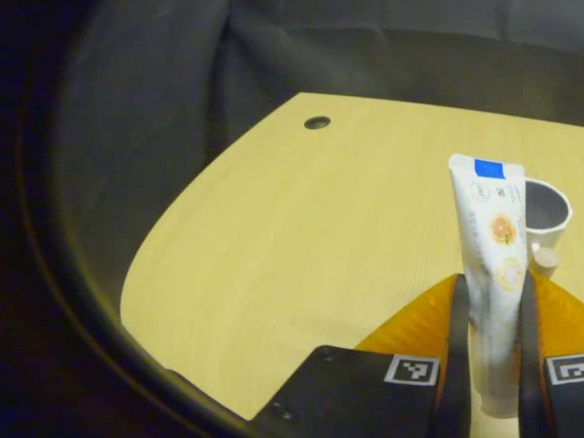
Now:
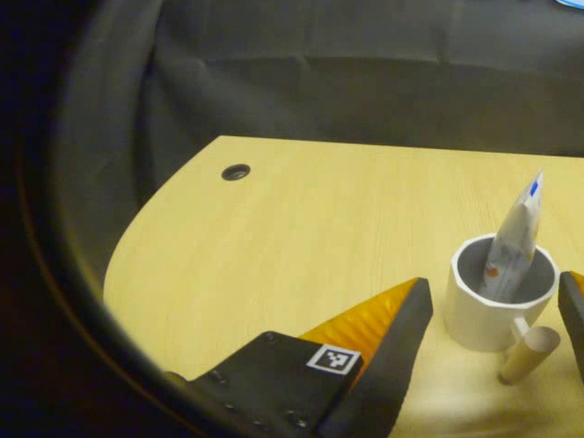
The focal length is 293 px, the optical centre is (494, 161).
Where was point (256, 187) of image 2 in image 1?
[334, 137]
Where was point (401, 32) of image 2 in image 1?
[469, 13]
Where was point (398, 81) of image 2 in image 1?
[466, 55]
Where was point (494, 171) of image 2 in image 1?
[544, 139]
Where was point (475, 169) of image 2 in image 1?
[527, 136]
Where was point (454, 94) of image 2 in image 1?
[515, 69]
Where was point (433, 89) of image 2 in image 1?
[496, 63]
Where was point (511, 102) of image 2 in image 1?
[565, 80]
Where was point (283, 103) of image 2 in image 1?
[360, 69]
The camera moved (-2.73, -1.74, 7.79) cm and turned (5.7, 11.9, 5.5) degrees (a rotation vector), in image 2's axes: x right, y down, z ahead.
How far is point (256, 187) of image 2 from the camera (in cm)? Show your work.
In image 1: (334, 137)
Lens distortion: too large to triangulate
Estimated depth ≈ 35.8 cm
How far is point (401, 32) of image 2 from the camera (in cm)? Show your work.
In image 1: (469, 13)
Lens distortion: too large to triangulate
Estimated depth ≈ 50.1 cm
